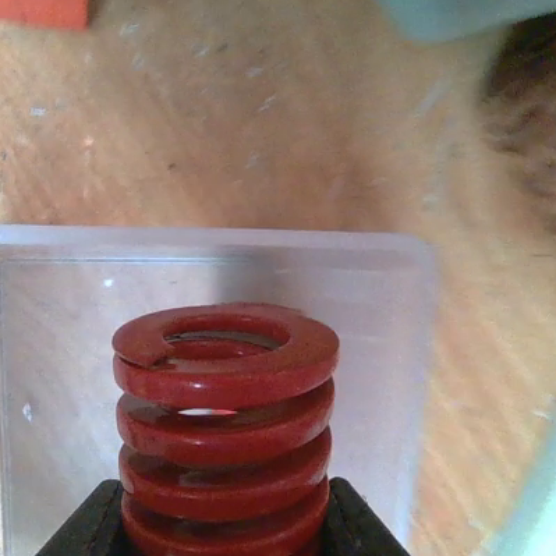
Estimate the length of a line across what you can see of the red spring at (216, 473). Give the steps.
Actual span: about 3.0 cm
Edges: (120, 473), (325, 473)
Apparent span = 325 - 120 = 205 px
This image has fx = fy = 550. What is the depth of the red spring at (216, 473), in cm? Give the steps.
Distance from the camera = focal length * actual span / apparent span = 550 * 3.0 / 205 = 8.0 cm
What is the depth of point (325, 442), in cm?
8.3
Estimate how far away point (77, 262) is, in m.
0.166
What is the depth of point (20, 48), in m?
0.153
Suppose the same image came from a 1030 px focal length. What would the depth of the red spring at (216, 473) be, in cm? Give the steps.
Distance from the camera = focal length * actual span / apparent span = 1030 * 3.0 / 205 = 15.1 cm
